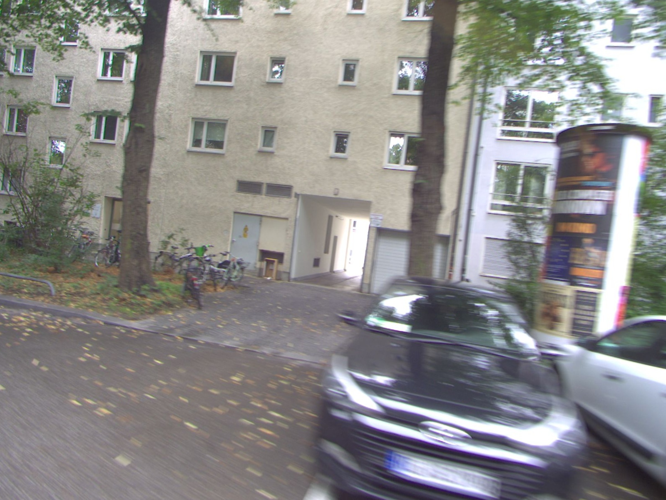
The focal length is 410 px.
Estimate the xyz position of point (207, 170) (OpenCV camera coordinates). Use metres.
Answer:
(-5.36, -3.26, 17.64)

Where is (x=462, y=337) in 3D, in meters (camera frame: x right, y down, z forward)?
(1.15, 0.74, 3.62)

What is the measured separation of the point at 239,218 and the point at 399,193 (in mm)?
6715

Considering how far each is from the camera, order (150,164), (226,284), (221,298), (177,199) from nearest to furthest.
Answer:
(150,164)
(221,298)
(226,284)
(177,199)

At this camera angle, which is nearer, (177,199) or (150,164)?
(150,164)

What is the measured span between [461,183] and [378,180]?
313 cm

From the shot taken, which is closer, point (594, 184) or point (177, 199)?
point (594, 184)

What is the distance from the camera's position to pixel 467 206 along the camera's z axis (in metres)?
15.3

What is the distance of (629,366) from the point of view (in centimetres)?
369

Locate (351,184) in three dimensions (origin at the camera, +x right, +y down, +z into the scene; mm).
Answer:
(750, -2464, 16231)

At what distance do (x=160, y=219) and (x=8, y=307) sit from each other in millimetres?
11208

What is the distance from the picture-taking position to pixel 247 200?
17202mm

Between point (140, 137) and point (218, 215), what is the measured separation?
28.9 ft

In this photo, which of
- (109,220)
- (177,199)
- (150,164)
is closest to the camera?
(150,164)

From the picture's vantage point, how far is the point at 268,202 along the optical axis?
16974 millimetres

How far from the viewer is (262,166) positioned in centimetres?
1708

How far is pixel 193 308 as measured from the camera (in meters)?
8.91

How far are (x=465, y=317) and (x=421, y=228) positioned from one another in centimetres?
248

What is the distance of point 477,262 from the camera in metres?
15.1

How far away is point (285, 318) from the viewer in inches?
357

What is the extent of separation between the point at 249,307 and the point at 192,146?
10.7 meters

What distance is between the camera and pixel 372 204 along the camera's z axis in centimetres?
1598

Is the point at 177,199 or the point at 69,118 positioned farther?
the point at 69,118
